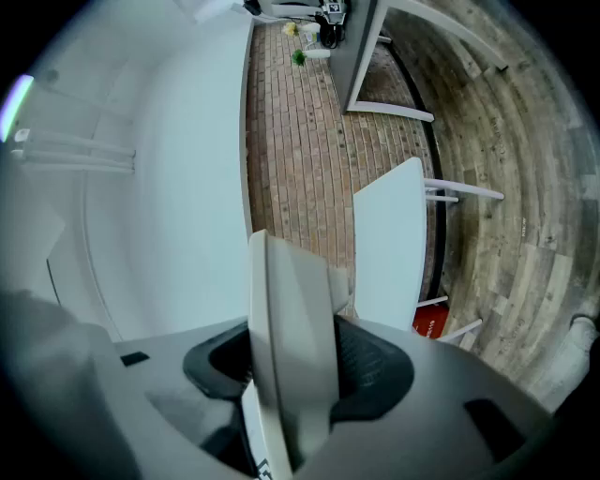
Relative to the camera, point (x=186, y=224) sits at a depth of 85.1 cm.
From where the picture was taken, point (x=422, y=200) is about 25.8 cm away.
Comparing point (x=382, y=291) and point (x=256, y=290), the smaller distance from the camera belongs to point (x=256, y=290).
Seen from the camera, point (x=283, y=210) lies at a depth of 89.8 cm.
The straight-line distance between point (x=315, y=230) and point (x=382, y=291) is 53.1 cm.
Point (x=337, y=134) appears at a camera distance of 76.7 cm.
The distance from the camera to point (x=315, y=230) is 89.8 cm.
